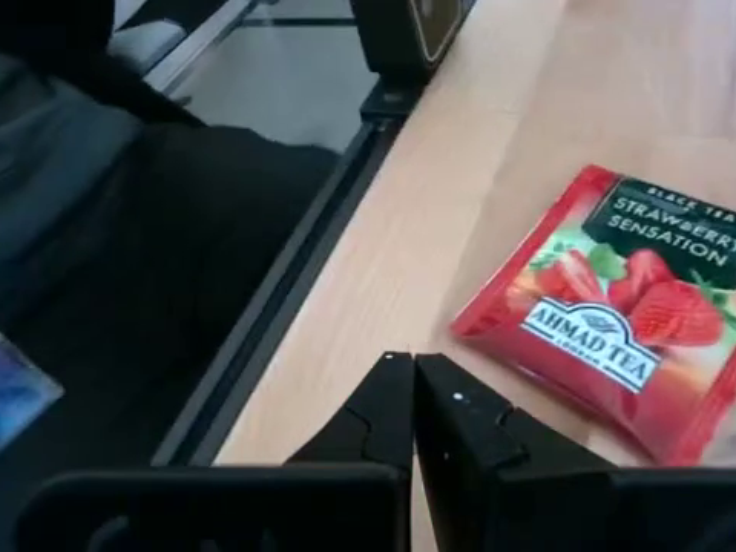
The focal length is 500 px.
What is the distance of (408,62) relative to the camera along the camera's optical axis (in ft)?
0.685

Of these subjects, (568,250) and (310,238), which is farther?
(310,238)

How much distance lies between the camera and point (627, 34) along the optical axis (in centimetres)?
20.4

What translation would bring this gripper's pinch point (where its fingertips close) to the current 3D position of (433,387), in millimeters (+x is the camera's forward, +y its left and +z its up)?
(-24, -2, 1)

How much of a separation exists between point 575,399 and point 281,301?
9.8 cm

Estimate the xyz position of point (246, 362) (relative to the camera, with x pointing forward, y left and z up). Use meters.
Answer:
(0.159, 0.039, -0.028)

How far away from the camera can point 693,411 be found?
0.353ft

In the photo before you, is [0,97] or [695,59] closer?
[695,59]

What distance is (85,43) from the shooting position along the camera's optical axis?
1.956ft

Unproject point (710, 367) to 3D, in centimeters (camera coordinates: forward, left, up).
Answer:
(11.2, -7.7, -2.0)

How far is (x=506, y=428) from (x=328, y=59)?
74.88 inches

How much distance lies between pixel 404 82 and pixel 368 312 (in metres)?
0.115

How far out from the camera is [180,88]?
1.941 m

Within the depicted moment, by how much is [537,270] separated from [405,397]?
0.075 m

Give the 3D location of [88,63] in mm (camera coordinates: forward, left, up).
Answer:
(605, 342, 259)

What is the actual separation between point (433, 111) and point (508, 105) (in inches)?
1.17

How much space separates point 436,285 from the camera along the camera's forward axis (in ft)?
0.509

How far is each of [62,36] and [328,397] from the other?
634 millimetres

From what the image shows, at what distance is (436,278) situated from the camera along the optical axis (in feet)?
0.514

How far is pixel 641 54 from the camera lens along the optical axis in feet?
0.638

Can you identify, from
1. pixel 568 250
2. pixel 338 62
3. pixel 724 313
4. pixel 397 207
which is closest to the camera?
pixel 724 313

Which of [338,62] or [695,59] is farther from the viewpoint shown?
[338,62]

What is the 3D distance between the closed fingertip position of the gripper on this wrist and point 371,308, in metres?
0.048

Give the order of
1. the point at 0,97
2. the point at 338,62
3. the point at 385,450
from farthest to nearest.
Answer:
the point at 338,62 → the point at 0,97 → the point at 385,450

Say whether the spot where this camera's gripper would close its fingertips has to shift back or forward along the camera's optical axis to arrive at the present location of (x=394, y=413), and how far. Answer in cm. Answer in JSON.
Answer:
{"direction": "back", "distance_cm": 3.5}

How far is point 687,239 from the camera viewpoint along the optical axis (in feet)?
0.433

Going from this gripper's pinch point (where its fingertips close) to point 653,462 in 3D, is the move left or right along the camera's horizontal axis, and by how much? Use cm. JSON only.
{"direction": "right", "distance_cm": 5.1}
